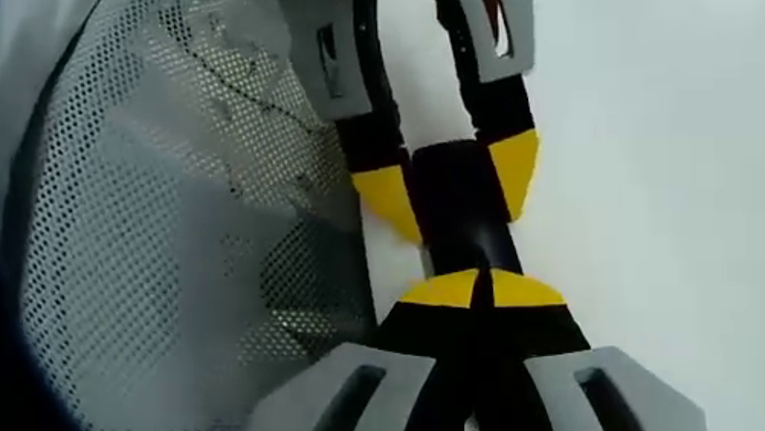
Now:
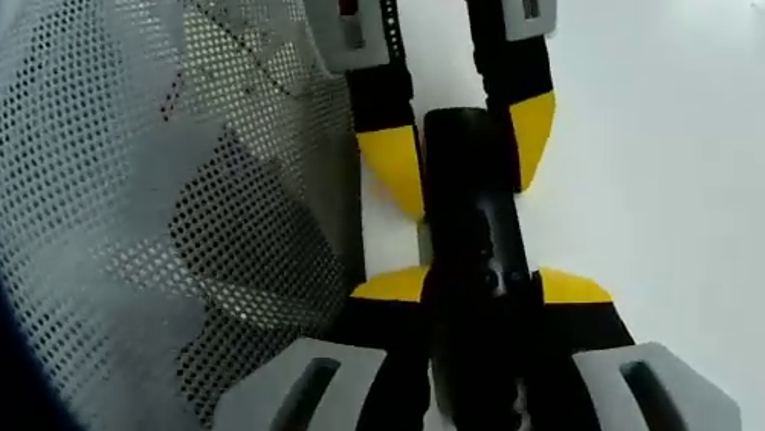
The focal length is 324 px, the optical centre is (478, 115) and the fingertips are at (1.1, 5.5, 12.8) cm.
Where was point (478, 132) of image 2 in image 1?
[465, 167]
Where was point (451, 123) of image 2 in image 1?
[439, 159]
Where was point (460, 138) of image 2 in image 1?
[448, 174]
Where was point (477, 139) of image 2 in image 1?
[463, 175]
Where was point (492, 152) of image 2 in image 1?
[478, 187]
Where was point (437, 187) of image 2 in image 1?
[431, 215]
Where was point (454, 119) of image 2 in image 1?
[442, 156]
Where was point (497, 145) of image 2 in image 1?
[482, 181]
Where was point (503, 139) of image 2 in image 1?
[487, 176]
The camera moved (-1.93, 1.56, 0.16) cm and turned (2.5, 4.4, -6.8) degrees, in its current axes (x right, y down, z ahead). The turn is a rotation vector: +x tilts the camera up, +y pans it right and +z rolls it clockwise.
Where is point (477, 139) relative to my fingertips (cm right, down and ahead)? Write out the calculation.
Match in image 1: (463, 175)
Lens distortion: small
Without the rotation = (463, 175) rotated by (-2.5, -4.4, 6.8) degrees = (430, 186)
Parallax in x = 430 - 477 = -47 px
Pixels from centre = 430 - 478 = -48 px
Depth = (focal length * move right - pixels from centre * move ahead) / parallax = (324 * (-1.93) - (-48) * 0.16) / (-47) = (-625.32 - (-7.68)) / (-47) = -617.64 / (-47) = 13.1 cm
Right of the camera = (x - centre x) * depth / focal length = (477 - 478) * 13.1 / 324 = 0.0 cm
Down from the camera = (y - centre y) * depth / focal length = (139 - 115) * 13.1 / 324 = 1.0 cm
From the fingertips = (right, down, depth) - fingertips = (0.0, 1.0, 13.1) - (1.1, 5.5, 12.8) = (-1.1, -4.5, 0.3) cm
Between the fingers? no
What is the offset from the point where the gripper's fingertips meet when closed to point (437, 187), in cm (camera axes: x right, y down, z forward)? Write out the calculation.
Match in image 1: (431, 215)
Lens distortion: small
Without the rotation = (431, 215) rotated by (-2.5, -4.4, 6.8) degrees = (392, 224)
Parallax in x = 392 - 437 = -45 px
Pixels from centre = 392 - 478 = -86 px
Depth = (focal length * move right - pixels from centre * move ahead) / parallax = (324 * (-1.93) - (-86) * 0.16) / (-45) = (-625.32 - (-13.76)) / (-45) = -611.56 / (-45) = 13.6 cm
Right of the camera = (x - centre x) * depth / focal length = (437 - 478) * 13.6 / 324 = -1.7 cm
Down from the camera = (y - centre y) * depth / focal length = (187 - 115) * 13.6 / 324 = 3.0 cm
From the fingertips = (right, down, depth) - fingertips = (-1.7, 3.0, 13.6) - (1.1, 5.5, 12.8) = (-2.8, -2.5, 0.8) cm
Between the fingers? no
